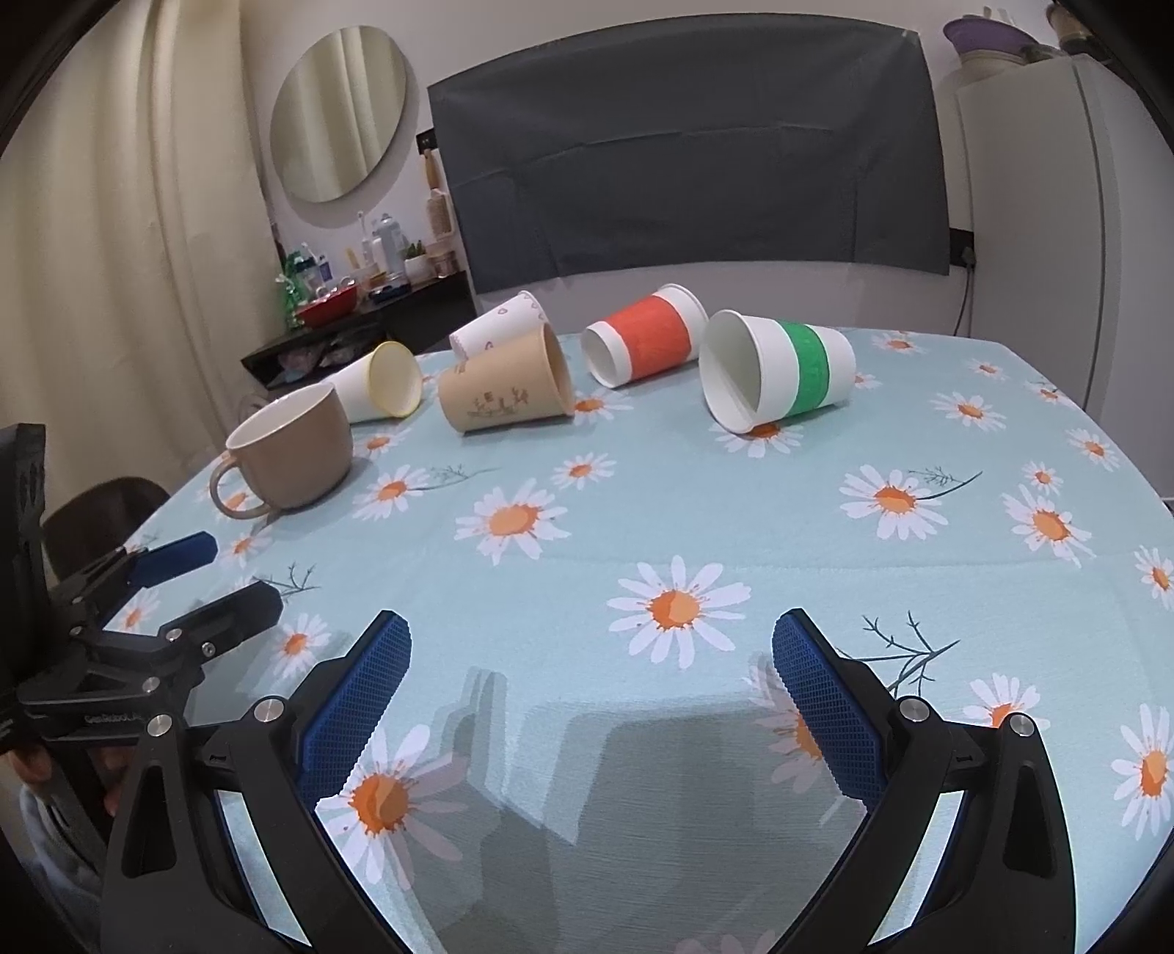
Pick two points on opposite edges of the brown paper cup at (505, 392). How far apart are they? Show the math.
Physical size: about 5.5 cm
Endpoints: (491, 349), (516, 422)
Size in pixels = sqrt((516 - 491)^2 + (422 - 349)^2) = 77 px
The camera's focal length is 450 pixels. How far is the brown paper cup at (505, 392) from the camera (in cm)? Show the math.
Distance = focal length * physical size / size in pixels = 450 * 5.5 / 77 = 32.1 cm
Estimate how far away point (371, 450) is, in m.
0.35
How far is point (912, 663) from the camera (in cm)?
12.2
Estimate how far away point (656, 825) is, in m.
0.10
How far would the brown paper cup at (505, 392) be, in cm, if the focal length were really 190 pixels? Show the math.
Distance = focal length * physical size / size in pixels = 190 * 5.5 / 77 = 13.6 cm
